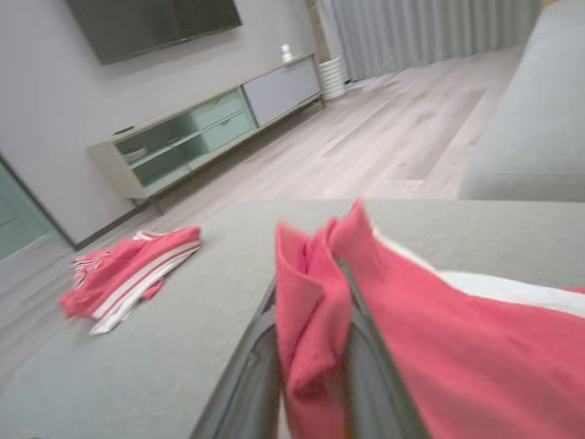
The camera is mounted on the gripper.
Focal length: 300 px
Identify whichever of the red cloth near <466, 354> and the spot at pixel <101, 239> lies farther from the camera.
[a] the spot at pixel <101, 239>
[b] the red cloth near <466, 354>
[a]
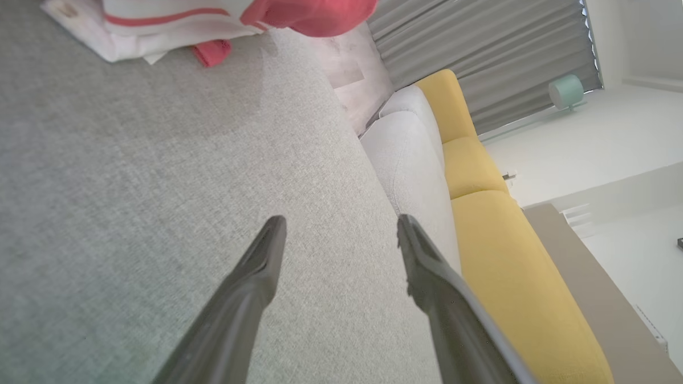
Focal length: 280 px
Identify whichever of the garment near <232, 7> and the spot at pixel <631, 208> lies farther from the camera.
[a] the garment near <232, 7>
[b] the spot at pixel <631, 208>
[b]
